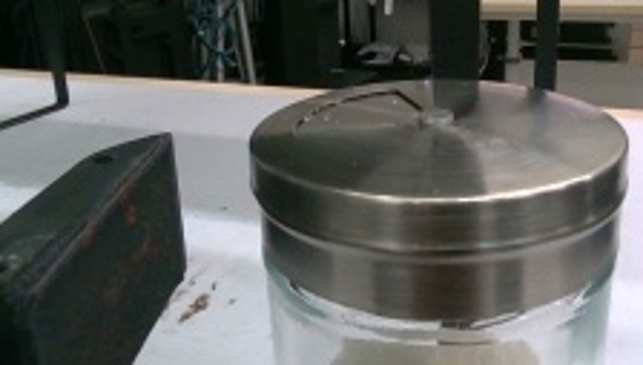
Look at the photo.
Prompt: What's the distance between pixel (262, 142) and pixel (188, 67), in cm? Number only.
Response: 222.1

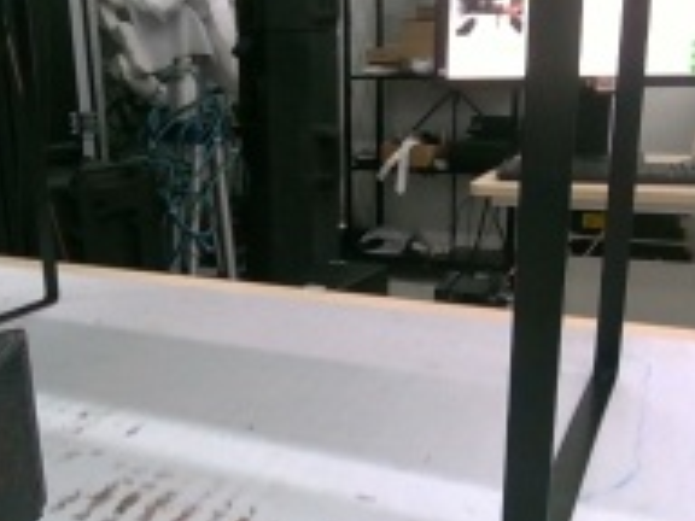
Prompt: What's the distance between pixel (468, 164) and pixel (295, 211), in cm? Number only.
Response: 81.7

